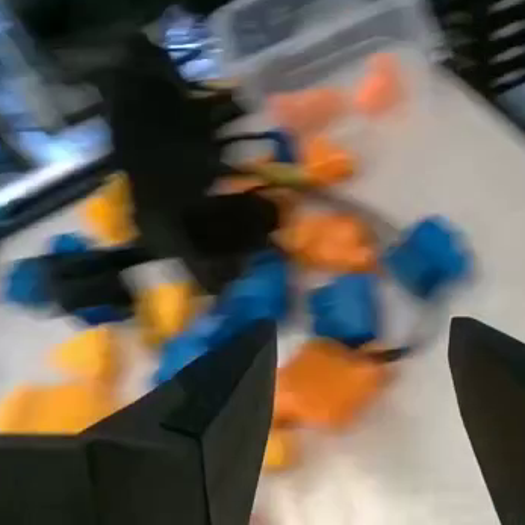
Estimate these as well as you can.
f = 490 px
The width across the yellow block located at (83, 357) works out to 7.3 centimetres.
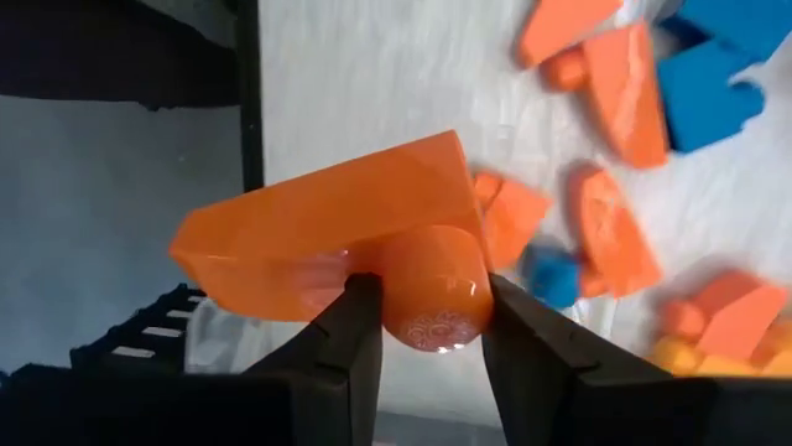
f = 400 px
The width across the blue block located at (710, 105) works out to 5.2 centimetres.
